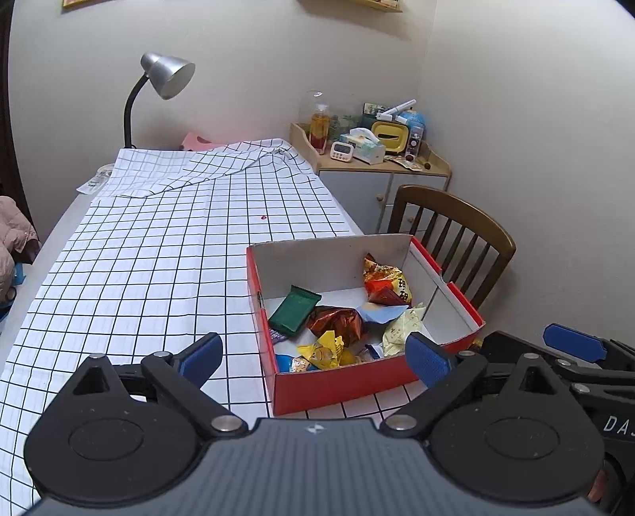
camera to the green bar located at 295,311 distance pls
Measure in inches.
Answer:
17.3 inches.
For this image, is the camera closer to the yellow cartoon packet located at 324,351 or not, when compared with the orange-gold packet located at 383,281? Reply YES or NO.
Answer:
YES.
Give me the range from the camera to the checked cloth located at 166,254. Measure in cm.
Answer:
53.9 centimetres.
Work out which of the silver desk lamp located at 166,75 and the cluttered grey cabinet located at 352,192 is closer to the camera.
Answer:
The silver desk lamp.
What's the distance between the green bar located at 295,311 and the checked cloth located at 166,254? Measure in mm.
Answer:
296 millimetres.
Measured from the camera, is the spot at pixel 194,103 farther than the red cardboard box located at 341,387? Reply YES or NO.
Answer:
YES.
